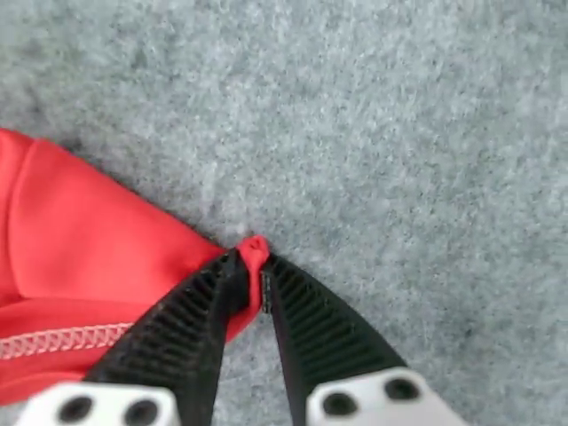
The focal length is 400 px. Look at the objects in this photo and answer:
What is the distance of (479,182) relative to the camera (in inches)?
5.02

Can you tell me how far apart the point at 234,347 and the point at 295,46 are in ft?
0.308

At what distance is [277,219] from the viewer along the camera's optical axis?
0.408 ft

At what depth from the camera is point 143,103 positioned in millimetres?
115

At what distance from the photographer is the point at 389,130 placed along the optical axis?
122 millimetres

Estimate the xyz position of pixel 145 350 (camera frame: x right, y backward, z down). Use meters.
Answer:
(-0.029, -0.087, 0.031)

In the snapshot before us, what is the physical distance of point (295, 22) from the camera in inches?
4.53

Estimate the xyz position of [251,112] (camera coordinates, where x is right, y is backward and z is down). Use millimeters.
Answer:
(-8, -118, -28)

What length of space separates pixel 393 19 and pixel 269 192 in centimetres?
6.2

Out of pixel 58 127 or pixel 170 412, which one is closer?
pixel 170 412

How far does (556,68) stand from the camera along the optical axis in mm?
123

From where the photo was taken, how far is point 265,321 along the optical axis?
128 millimetres

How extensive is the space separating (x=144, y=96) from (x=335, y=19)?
5.9 cm

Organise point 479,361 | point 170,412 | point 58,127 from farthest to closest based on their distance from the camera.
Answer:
point 479,361, point 58,127, point 170,412

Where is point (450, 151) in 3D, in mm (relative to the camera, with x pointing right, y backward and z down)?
(53, -125, -17)

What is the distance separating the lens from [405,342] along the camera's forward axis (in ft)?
0.442

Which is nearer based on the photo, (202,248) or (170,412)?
(170,412)

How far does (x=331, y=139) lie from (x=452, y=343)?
80mm

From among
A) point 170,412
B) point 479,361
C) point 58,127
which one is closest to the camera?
point 170,412

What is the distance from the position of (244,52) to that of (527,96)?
8.7 centimetres

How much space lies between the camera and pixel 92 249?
0.114m

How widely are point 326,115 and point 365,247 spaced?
0.043m
